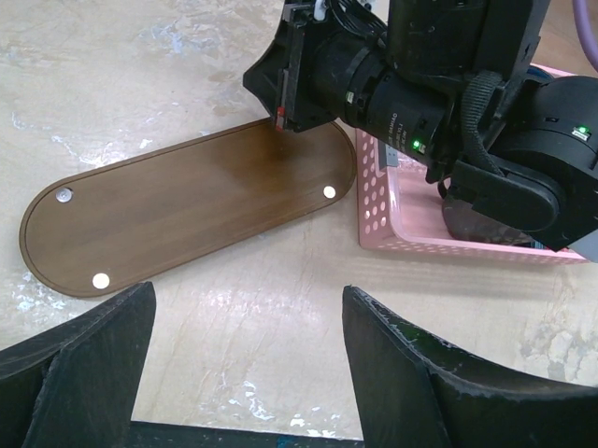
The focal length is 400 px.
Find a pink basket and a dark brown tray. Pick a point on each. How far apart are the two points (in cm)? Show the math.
Pink basket: at (390, 215), depth ≈ 33.7 cm
Dark brown tray: at (184, 210), depth ≈ 34.8 cm
Difference in the image plane ≈ 17.4 cm
Depth difference = 34.8 - 33.7 = 1.1 cm
Distance = √(difference in the image plane² + depth difference²) = √(17.4² + 1.1²) = 17.4 cm
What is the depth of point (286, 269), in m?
0.389
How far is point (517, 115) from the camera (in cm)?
21.8
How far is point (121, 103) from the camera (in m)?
0.381
